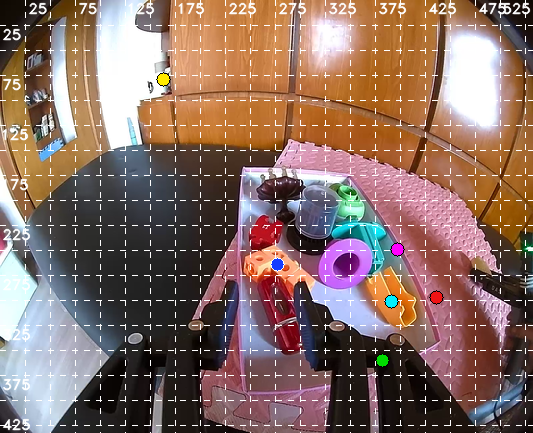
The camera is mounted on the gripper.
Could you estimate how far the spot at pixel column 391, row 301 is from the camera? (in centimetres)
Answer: The depth is 16.3 cm.
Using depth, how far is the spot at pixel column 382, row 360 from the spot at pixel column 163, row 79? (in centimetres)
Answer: 91.3 cm or so.
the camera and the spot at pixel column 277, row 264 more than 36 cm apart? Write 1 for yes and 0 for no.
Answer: 0
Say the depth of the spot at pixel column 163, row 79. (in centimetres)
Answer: Its depth is about 55.0 cm.
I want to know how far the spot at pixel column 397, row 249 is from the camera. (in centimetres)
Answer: Roughly 21.1 cm from the viewpoint.
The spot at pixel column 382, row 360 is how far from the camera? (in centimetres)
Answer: It's 6.1 cm away.
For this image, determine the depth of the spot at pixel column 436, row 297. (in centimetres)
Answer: 19.1 cm.
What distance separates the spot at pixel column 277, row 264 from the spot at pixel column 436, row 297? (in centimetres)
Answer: About 22.4 cm.
